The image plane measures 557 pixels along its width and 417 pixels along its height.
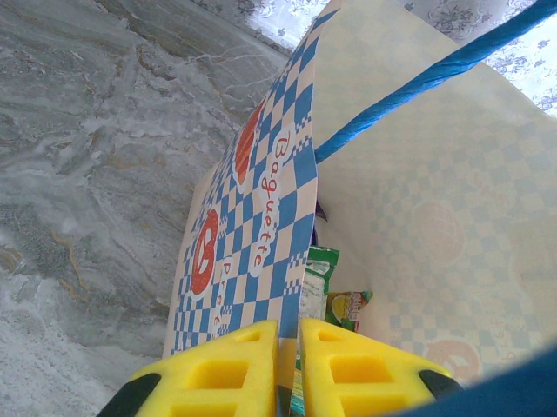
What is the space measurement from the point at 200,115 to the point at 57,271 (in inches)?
8.82

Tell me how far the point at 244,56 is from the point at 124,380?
0.407 metres

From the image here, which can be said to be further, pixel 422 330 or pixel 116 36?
pixel 116 36

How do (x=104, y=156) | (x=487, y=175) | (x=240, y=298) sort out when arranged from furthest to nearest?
(x=104, y=156) > (x=487, y=175) > (x=240, y=298)

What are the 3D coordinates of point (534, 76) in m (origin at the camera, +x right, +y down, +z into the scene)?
(0.366, -0.192, 0.490)

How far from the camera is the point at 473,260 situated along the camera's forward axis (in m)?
0.264

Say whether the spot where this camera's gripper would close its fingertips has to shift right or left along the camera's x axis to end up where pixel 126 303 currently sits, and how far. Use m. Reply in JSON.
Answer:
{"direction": "left", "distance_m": 0.145}

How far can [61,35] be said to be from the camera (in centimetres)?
35.4

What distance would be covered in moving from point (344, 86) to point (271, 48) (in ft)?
1.079

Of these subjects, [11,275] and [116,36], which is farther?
[116,36]

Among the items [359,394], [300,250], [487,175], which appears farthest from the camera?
[487,175]

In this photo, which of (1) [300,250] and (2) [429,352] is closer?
(1) [300,250]

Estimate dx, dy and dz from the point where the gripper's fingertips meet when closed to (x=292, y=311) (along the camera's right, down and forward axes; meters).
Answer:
(0.002, -0.006, 0.004)

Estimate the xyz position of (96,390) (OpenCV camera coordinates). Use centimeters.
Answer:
(-15.7, 15.3, 28.4)

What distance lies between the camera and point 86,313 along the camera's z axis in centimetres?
29.6

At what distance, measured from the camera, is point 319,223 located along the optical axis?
424mm

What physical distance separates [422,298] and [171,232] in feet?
0.824

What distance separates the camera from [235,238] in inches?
6.11

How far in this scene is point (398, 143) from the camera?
266mm

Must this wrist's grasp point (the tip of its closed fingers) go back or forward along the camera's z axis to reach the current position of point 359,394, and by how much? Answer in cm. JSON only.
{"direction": "back", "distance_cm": 3.6}

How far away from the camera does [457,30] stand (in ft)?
1.471

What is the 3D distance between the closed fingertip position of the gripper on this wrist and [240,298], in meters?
0.044

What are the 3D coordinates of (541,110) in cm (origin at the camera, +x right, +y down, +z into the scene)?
(15.7, -6.0, 20.4)

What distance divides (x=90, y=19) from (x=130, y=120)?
126 mm

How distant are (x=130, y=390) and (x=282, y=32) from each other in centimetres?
52.2

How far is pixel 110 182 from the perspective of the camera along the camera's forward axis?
337 mm

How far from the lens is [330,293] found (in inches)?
13.95
